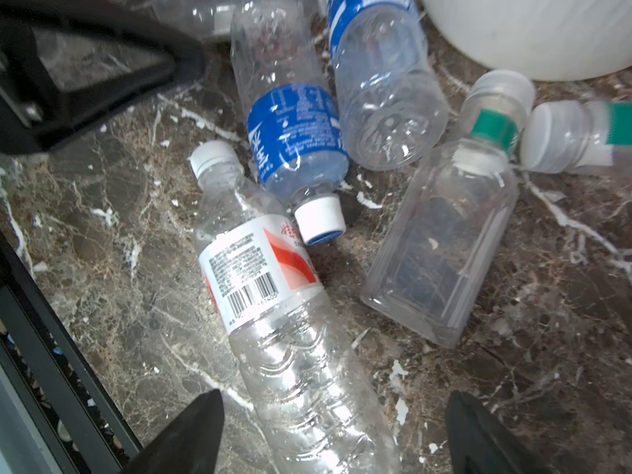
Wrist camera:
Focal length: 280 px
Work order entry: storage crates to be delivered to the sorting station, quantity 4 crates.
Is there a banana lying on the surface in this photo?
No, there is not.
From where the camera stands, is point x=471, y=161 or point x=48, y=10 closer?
point x=48, y=10
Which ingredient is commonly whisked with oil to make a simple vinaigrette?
Vinegar.
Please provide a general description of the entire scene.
Several clear plastic bottles lie on a dark brown, marble-patterned surface with pale veins. Dark gripper parts intrude at the edges of the view, and part of a rounded white object is visible at the top right.
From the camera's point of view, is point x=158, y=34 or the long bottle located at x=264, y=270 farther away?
long bottle located at x=264, y=270
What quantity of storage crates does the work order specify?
The work order specifies 4 crates.
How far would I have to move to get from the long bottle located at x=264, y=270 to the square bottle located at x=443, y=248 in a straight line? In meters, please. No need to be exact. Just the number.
0.10
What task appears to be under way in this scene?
A gripper appears to be picking up or sorting plastic bottles.
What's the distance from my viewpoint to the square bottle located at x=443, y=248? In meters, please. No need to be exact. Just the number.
0.15
